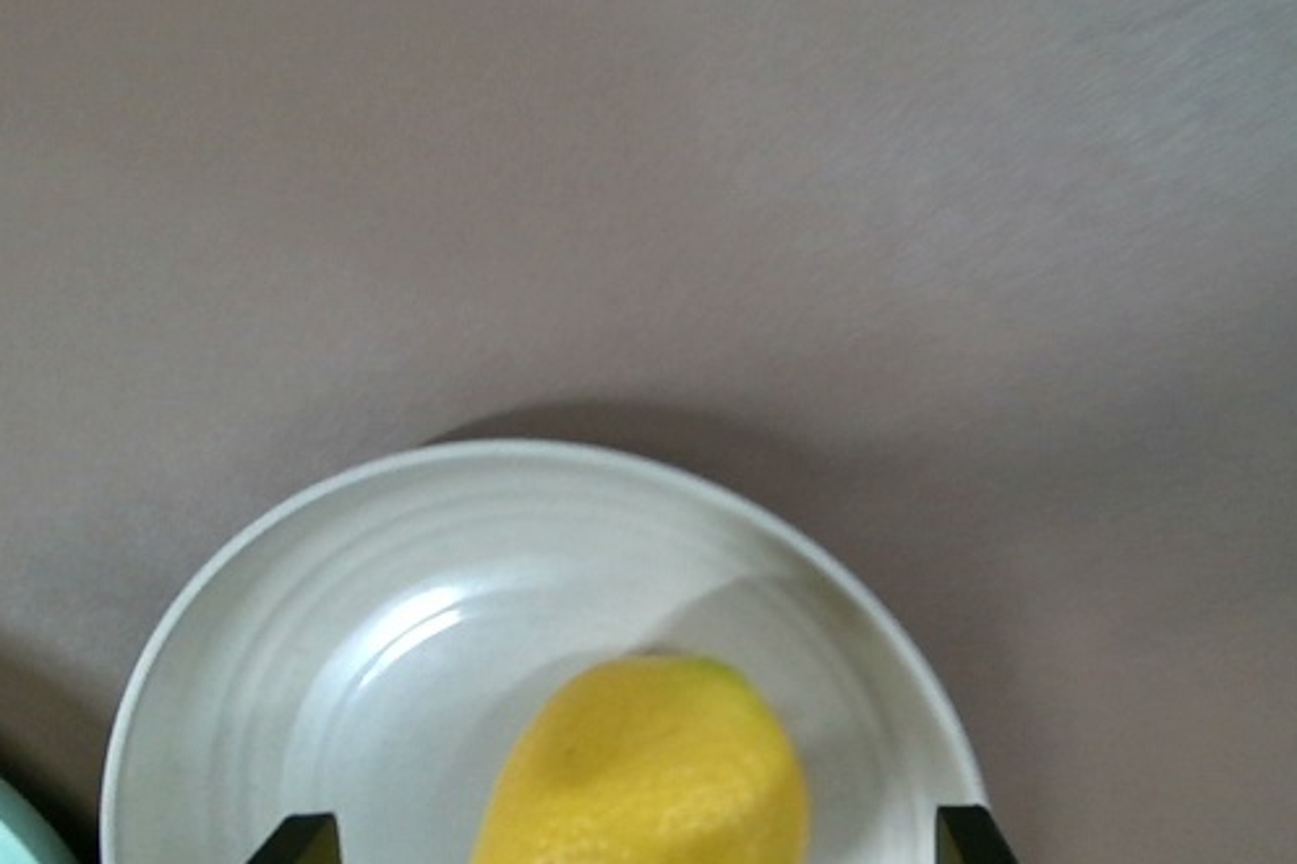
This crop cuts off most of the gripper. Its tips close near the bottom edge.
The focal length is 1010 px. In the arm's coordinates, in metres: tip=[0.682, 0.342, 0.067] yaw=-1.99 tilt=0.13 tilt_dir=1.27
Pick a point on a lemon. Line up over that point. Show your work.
Lemon: at (640, 844)
Going straight down, the gripper lands at: (668, 752)
Gap right in the picture ≈ -0.003 m
Gap up in the picture ≈ -0.012 m
Picture right, in the arm's axes = (cos(yaw), sin(yaw)) = (cos(-1.99), sin(-1.99)) = (-0.407, -0.913)
Picture up, in the arm's axes = (-sin(yaw), cos(yaw)) = (0.913, -0.407)
Move = gap right · picture right + gap up · picture up = -0.003 · (-0.407, -0.913) + (-0.012) · (0.913, -0.407) = (-0.010, 0.008) m
Target = tip + move = (0.682, 0.342) + (-0.010, 0.008) = (0.672, 0.350) m
Length of the move = √((-0.010)² + 0.008²) = 0.013 m
Lined up before the move (within 0.02 m)? 0.013 < 0.02, so yes
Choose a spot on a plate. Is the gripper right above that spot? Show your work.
Plate: at (350, 666)
Going straight down, the gripper lands at: (668, 752)
Gap right in the picture ≈ -0.081 m
Gap up in the picture ≈ 0.001 m
Picture right, in the arm's axes = (cos(yaw), sin(yaw)) = (cos(-1.99), sin(-1.99)) = (-0.407, -0.913)
Picture up, in the arm's axes = (-sin(yaw), cos(yaw)) = (0.913, -0.407)
Move = gap right · picture right + gap up · picture up = -0.081 · (-0.407, -0.913) + 0.001 · (0.913, -0.407) = (0.034, 0.074) m
Target = tip + move = (0.682, 0.342) + (0.034, 0.074) = (0.716, 0.416) m
Length of the move = √(0.034² + 0.074²) = 0.081 m
Lined up (within 0.02 m)? 0.081 ≥ 0.02, so no
